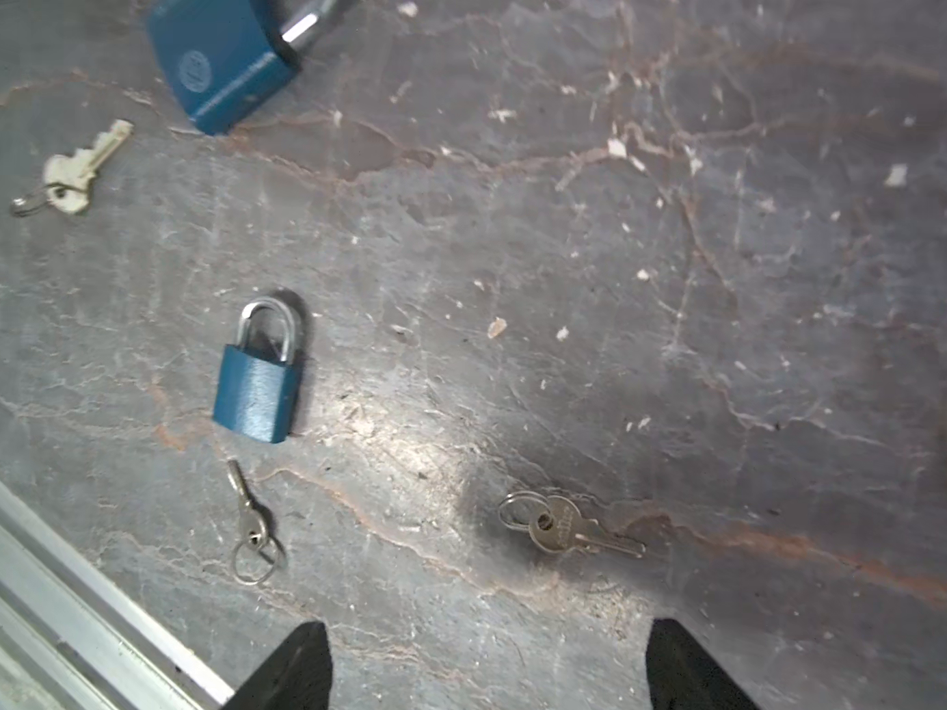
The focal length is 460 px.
With the gripper at the image centre, which of its sides is less likely to bump the small blue padlock seen at (260, 377), left or right?
1) left
2) right
-> 2) right
Would moving the small blue padlock seen at (260, 377) leftward in the camera view bring it horizontally closer to the key seen at (570, 529)?
1) no
2) yes
-> 1) no
Suppose the wrist-camera picture is spun 180 degrees. Of the small blue padlock seen at (260, 377) or the key seen at (570, 529), which ends up closer to the image's top?
1) the key
2) the small blue padlock
-> 1) the key
